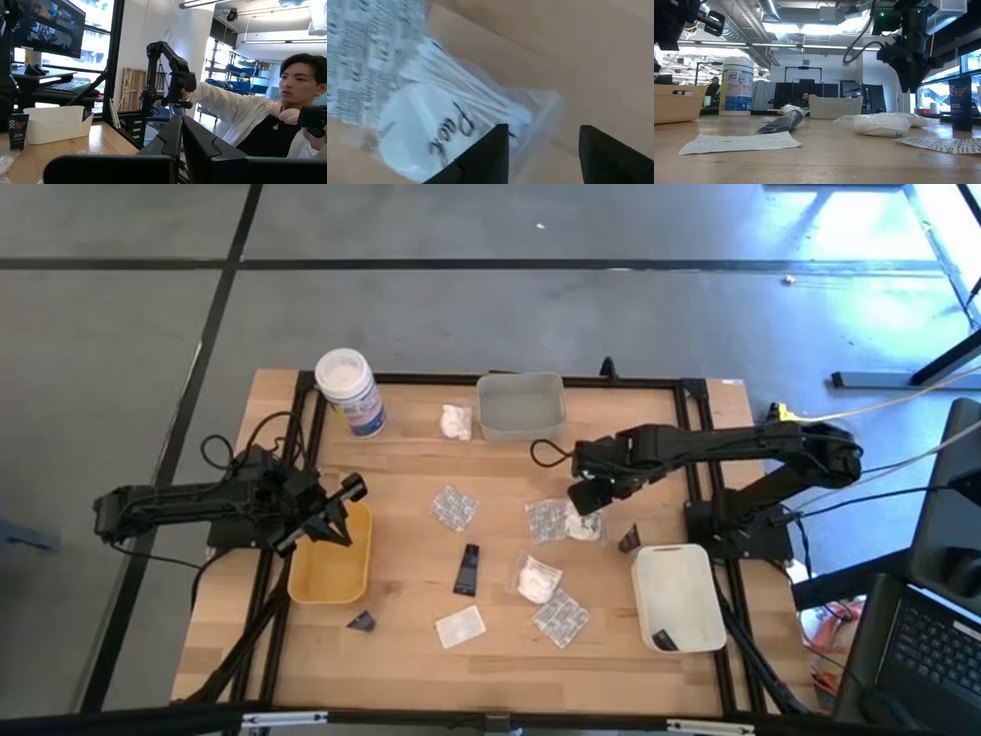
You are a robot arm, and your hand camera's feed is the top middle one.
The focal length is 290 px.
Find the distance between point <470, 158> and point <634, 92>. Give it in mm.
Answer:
141 mm
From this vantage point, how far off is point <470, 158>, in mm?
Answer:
76 mm
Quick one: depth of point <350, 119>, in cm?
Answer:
20.4 cm
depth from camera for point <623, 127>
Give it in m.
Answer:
0.184 m
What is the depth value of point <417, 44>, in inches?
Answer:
7.3 in
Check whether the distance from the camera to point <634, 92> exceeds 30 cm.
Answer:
Nope
